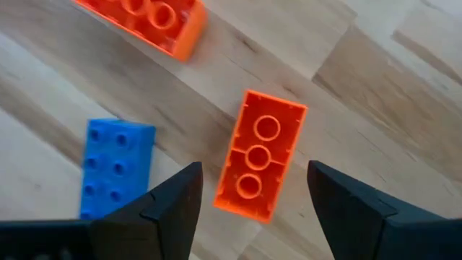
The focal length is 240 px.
**Which side edge, left or right, would the blue brick near [116, 165] leave the frame through if it took the longest horizontal path out?**
Right

**Pushing the orange-yellow block near [271, 115] away from the blue brick near [116, 165]: left or right, camera view?**
Right

